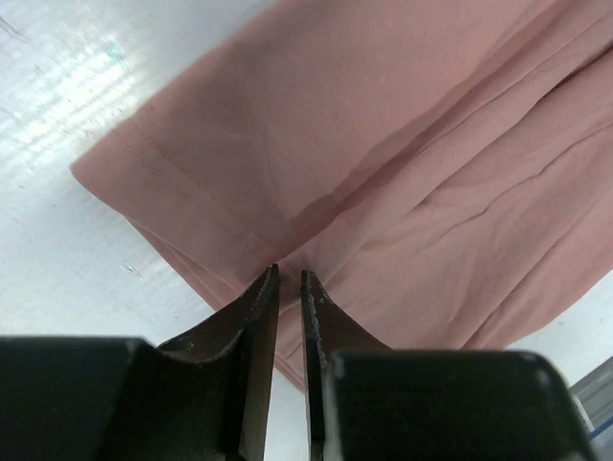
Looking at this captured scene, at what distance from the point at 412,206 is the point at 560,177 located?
8.7 centimetres

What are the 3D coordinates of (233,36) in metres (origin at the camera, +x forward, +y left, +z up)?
(0.132, 0.026, 0.068)

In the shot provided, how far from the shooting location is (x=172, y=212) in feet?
0.489

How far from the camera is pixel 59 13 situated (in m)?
0.116

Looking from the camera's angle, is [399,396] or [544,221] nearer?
[399,396]

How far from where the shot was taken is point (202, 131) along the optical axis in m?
0.143

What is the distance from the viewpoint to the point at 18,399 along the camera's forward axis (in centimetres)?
3.1

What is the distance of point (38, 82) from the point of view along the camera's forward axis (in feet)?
0.398

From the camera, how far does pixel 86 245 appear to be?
14.6cm

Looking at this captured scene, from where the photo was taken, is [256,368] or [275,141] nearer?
[256,368]

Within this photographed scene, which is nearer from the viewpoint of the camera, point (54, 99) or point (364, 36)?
point (54, 99)

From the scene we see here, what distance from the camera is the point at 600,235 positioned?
22.0cm

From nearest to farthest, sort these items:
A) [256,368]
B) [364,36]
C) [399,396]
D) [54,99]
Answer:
[399,396] < [256,368] < [54,99] < [364,36]

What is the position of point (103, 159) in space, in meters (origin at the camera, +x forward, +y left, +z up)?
(0.134, 0.073, 0.025)

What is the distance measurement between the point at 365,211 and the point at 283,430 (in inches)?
5.60

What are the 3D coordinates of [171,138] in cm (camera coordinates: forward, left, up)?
(14.1, 5.1, 3.4)

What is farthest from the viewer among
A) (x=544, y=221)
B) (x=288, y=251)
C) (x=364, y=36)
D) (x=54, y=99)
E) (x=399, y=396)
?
(x=544, y=221)

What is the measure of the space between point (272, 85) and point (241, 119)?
0.058 feet

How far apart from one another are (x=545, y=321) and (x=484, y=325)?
43mm

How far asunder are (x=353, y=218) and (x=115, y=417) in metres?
0.143

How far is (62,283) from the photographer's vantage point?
149 millimetres

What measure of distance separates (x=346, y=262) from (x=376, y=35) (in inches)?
3.89

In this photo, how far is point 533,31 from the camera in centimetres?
16.1
